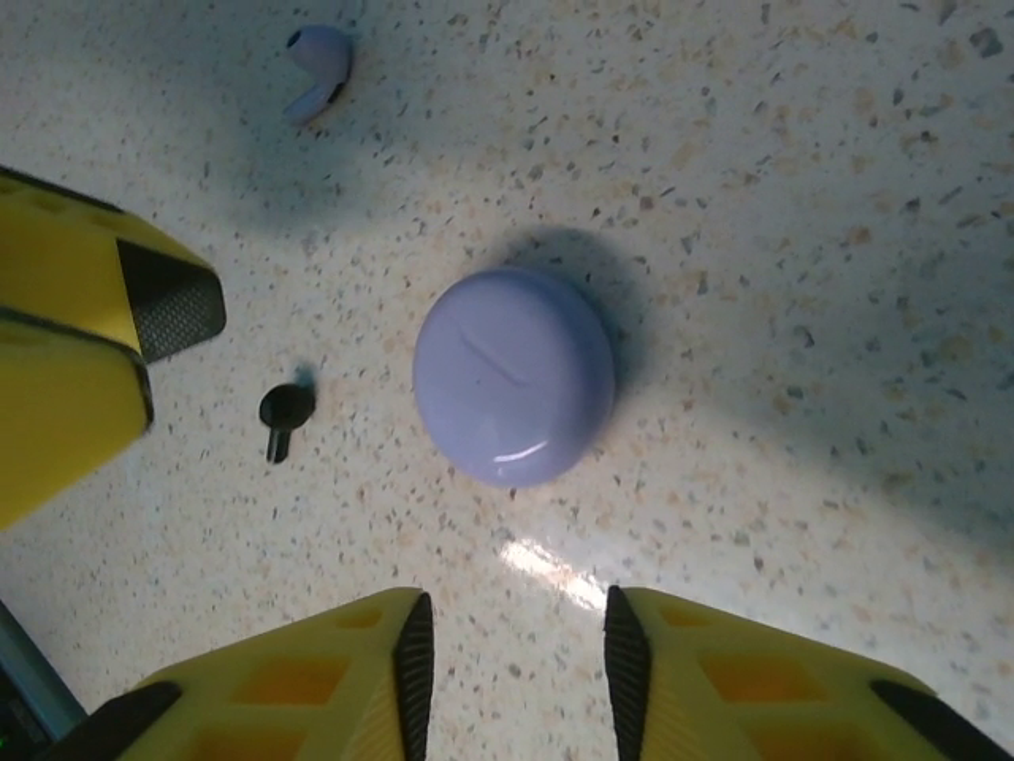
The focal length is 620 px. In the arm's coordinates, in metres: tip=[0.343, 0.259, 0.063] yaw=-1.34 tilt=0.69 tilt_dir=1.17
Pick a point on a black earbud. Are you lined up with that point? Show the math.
Black earbud: pixel (282, 414)
Where the gripper would land if lowered vertically: (651, 528)
Gap right in the picture ≈ -0.115 m
Gap up in the picture ≈ 0.020 m
Picture right, in the arm's axes = (cos(yaw), sin(yaw)) = (cos(-1.34), sin(-1.34)) = (0.229, -0.973)
Picture up, in the arm's axes = (-sin(yaw), cos(yaw)) = (0.973, 0.229)
Move = gap right × picture right + gap up × picture up = -0.115 × (0.229, -0.973) + 0.020 × (0.973, 0.229) = (-0.007, 0.116) m
New position = tip + move = (0.343, 0.259) + (-0.007, 0.116) = (0.336, 0.375) m
Distance to move = √((-0.007)² + 0.116²) = 0.116 m
Lined up (within 0.02 m)? 0.116 ≥ 0.02, so no
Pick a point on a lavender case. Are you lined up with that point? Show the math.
Lavender case: pixel (515, 374)
Where the gripper would land if lowered vertically: (651, 528)
Gap right in the picture ≈ -0.021 m
Gap up in the picture ≈ 0.035 m
Picture right, in the arm's axes = (cos(yaw), sin(yaw)) = (cos(-1.34), sin(-1.34)) = (0.229, -0.973)
Picture up, in the arm's axes = (-sin(yaw), cos(yaw)) = (0.973, 0.229)
Move = gap right × picture right + gap up × picture up = -0.021 × (0.229, -0.973) + 0.035 × (0.973, 0.229) = (0.029, 0.028) m
New position = tip + move = (0.343, 0.259) + (0.029, 0.028) = (0.372, 0.287) m
Distance to move = √(0.029² + 0.028²) = 0.040 m
Lined up (within 0.02 m)? 0.040 ≥ 0.02, so no
